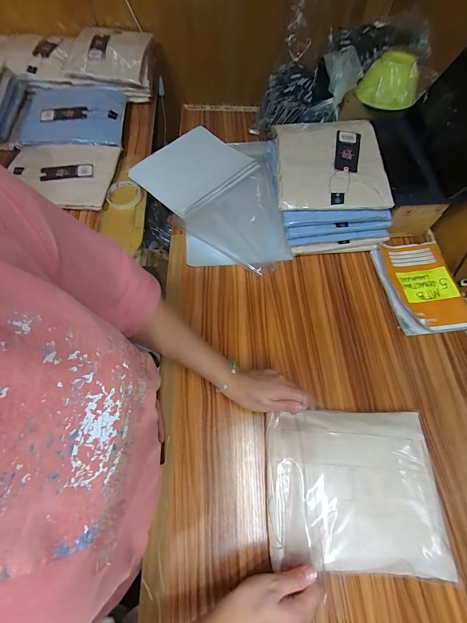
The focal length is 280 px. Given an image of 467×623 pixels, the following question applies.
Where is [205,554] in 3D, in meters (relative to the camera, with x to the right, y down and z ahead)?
(-0.039, 0.339, 0.390)

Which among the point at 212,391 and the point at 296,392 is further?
the point at 212,391

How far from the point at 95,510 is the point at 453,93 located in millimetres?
958

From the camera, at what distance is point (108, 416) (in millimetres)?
218

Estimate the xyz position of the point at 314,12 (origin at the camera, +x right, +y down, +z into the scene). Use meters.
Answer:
(0.180, -0.665, 0.620)

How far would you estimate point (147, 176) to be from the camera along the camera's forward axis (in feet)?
2.253

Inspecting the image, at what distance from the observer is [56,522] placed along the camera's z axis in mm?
179

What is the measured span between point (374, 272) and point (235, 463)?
46.6 cm

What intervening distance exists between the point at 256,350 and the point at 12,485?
0.405 m

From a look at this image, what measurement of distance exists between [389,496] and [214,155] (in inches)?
31.71

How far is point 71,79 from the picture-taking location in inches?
31.42

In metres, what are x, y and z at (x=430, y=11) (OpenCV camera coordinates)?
(0.477, -0.727, 0.676)

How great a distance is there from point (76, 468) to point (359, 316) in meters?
0.528

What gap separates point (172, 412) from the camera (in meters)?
0.474

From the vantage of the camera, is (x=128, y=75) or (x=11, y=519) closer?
(x=11, y=519)

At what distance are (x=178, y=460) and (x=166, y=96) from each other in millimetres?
1263

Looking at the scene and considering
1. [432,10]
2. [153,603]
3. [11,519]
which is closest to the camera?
[11,519]

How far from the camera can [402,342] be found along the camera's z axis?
0.536 m

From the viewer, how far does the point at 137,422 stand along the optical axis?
269 millimetres

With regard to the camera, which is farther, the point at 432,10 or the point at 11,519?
the point at 432,10

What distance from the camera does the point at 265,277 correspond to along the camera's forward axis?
582mm

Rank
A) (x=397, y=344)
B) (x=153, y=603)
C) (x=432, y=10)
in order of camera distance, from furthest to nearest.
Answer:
(x=432, y=10) > (x=397, y=344) > (x=153, y=603)

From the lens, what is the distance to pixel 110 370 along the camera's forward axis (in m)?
0.222
